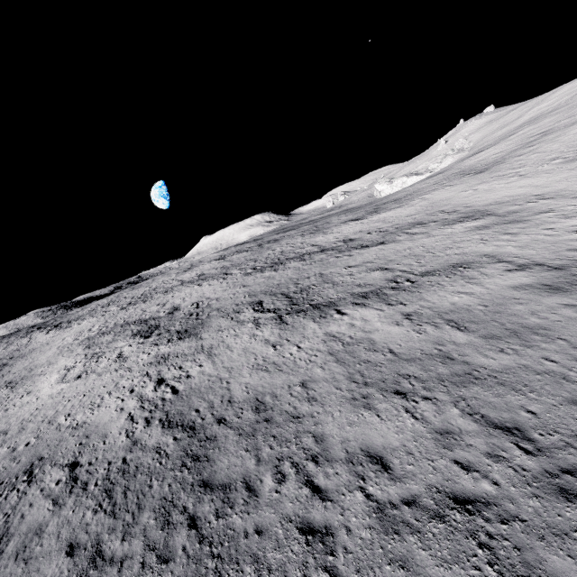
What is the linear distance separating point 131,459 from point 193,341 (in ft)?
35.2

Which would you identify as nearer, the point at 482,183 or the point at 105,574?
the point at 105,574

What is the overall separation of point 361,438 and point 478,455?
11.1ft

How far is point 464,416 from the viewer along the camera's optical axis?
9680mm

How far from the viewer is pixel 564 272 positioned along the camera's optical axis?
15.8m

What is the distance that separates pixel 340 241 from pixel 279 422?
30.7 m

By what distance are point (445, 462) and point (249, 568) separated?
607cm

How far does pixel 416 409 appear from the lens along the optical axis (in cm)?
1044

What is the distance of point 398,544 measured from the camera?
698 cm

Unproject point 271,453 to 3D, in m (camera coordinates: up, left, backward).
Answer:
(-5.95, 0.60, -10.38)

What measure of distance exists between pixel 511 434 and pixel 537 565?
340cm

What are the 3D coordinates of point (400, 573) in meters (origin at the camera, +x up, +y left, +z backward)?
(-6.39, -2.52, -6.46)

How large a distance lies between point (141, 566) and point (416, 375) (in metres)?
11.1

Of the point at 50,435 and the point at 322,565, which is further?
the point at 50,435

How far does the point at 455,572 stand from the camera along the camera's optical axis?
6.25 meters

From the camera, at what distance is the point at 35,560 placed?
9.22 meters

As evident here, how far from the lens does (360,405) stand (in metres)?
11.4

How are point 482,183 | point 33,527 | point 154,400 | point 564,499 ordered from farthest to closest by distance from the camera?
point 482,183
point 154,400
point 33,527
point 564,499

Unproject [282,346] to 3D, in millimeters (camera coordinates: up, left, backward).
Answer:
(-3493, 352, -17328)

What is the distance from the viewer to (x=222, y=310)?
1078 inches

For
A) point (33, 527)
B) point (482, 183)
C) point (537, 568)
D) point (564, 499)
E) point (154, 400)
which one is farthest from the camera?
point (482, 183)

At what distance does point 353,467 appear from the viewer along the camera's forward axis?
907cm
